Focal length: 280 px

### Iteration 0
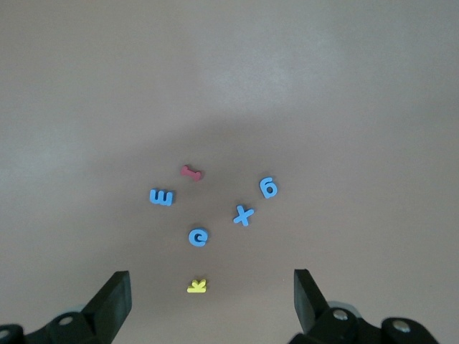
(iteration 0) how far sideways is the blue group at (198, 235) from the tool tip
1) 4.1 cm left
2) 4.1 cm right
1) 4.1 cm left

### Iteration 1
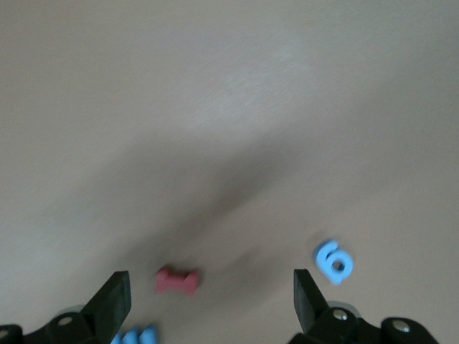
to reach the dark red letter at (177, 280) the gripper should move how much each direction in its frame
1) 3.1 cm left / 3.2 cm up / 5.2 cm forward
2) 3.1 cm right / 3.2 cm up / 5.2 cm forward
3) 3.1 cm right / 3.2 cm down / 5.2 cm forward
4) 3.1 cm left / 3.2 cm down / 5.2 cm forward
4) 3.1 cm left / 3.2 cm down / 5.2 cm forward
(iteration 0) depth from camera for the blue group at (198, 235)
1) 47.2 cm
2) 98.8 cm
1) 47.2 cm
